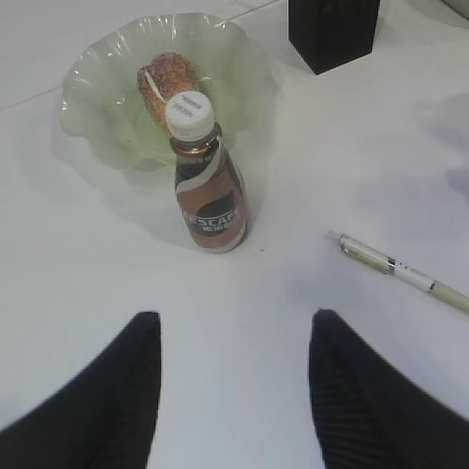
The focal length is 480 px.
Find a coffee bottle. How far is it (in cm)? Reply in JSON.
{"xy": [208, 180], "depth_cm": 35.5}
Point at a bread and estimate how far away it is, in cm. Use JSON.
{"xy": [169, 75], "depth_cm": 48.0}
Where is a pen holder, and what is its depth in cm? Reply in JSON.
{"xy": [332, 31], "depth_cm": 50.2}
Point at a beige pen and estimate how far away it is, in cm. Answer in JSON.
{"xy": [358, 251], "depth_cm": 41.8}
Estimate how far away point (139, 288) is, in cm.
43.8
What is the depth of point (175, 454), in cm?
36.4
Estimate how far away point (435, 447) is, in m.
0.065
